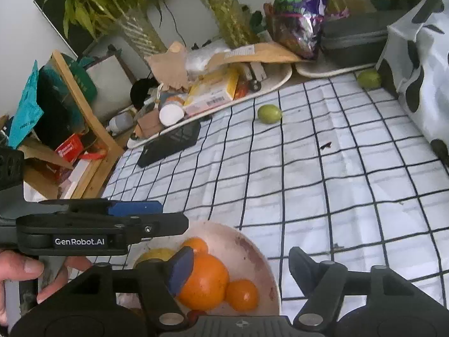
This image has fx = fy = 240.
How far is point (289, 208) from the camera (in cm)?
24.6
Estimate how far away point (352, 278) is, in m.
0.079
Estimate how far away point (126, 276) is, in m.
0.076
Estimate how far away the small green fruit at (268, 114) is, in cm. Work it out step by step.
Physical span: about 3.7 cm
Edges: (257, 114), (282, 114)
Apparent span = 282 - 257 = 25 px
Distance = focal length * physical span / apparent span = 240 * 3.7 / 25 = 35.5 cm
